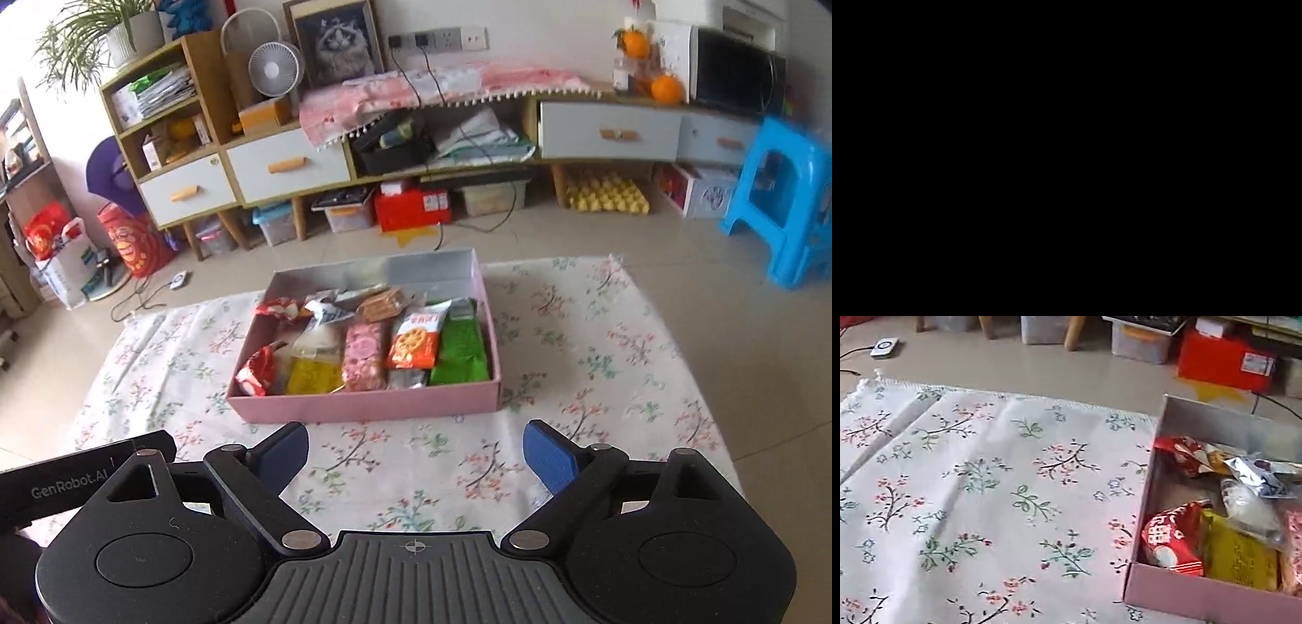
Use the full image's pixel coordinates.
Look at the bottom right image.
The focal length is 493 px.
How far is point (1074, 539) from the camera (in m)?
0.352
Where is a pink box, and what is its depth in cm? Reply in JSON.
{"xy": [1276, 615], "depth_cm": 30.6}
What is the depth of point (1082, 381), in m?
1.070
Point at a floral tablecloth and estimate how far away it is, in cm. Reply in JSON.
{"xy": [979, 545], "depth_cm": 33.6}
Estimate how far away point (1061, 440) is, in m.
0.422
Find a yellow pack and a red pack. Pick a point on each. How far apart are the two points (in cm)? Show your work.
Yellow pack: at (1239, 555), depth ~ 32.5 cm
Red pack: at (1171, 540), depth ~ 29.8 cm
Difference in the image plane ~ 4.9 cm
Depth difference = 32.5 - 29.8 = 2.7 cm
Straight-line distance = sqrt(difference in the image plane**2 + depth difference**2) = sqrt(4.9**2 + 2.7**2) = 5.6 cm
